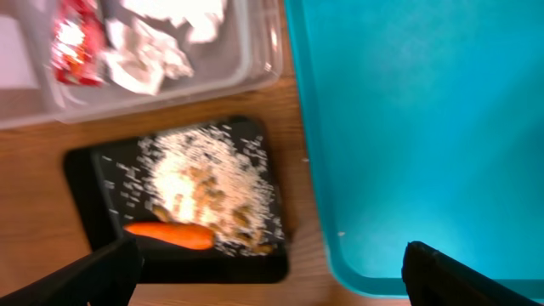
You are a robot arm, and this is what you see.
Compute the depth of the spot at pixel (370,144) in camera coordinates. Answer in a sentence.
The spot at pixel (370,144) has a depth from the camera of 10.9 inches.
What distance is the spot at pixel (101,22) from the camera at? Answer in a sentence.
The camera depth at the spot at pixel (101,22) is 12.0 inches.
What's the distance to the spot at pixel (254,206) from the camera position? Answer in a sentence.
The spot at pixel (254,206) lies at roughly 12.7 inches from the camera.
